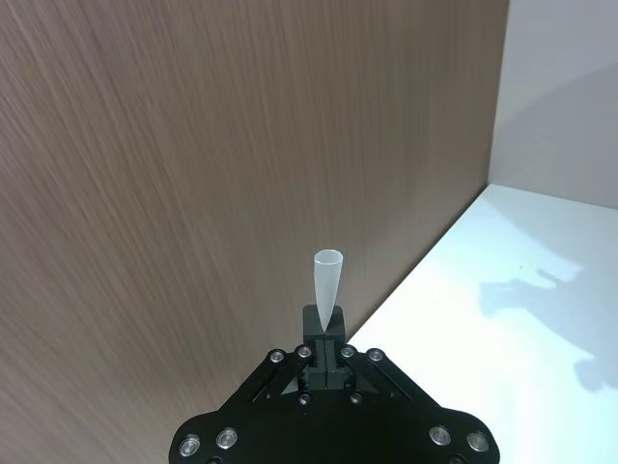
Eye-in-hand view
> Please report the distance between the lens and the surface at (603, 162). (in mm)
about 578 mm
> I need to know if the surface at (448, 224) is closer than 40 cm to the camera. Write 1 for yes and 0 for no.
0
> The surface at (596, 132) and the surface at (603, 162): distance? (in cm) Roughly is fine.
about 5 cm
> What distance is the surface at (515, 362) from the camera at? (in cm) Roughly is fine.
about 41 cm
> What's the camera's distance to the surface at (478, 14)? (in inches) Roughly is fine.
about 18 in
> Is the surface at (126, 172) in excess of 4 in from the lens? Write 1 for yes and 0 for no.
1
